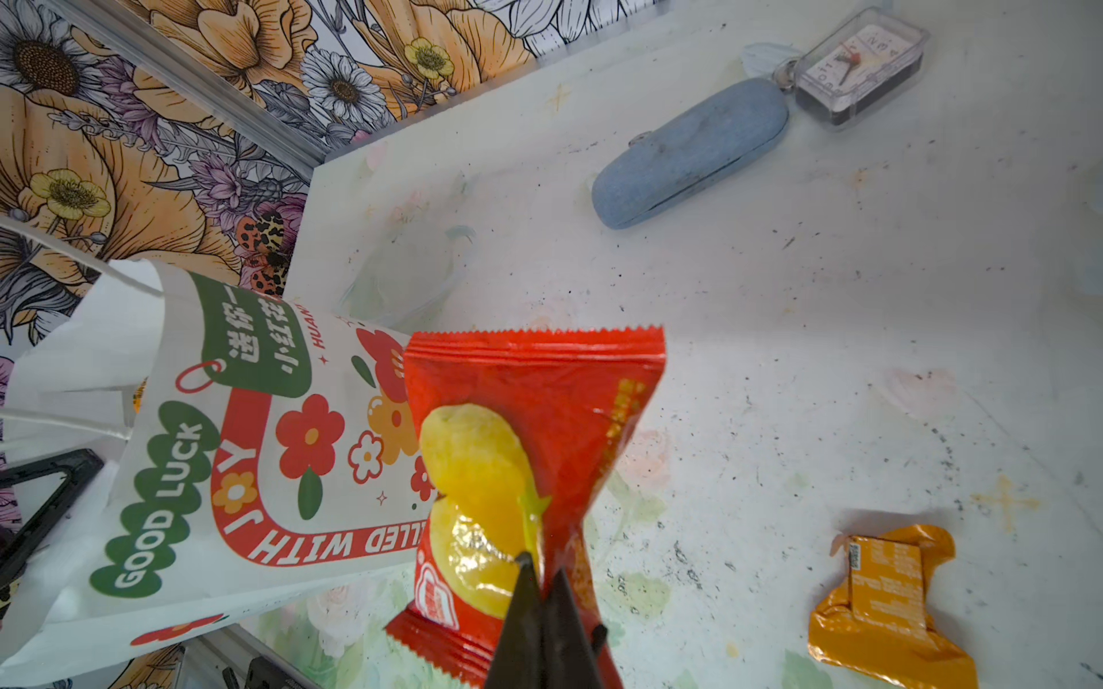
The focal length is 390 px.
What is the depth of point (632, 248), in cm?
35.8
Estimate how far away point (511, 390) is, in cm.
10.0
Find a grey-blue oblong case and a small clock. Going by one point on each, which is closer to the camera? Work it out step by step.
Grey-blue oblong case: pixel (729, 130), depth: about 30.0 cm
Small clock: pixel (859, 68), depth: about 27.2 cm
Compare the depths: 27.2 < 30.0
Answer: small clock
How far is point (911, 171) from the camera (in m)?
0.266
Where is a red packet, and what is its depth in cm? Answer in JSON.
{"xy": [569, 386], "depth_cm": 9.5}
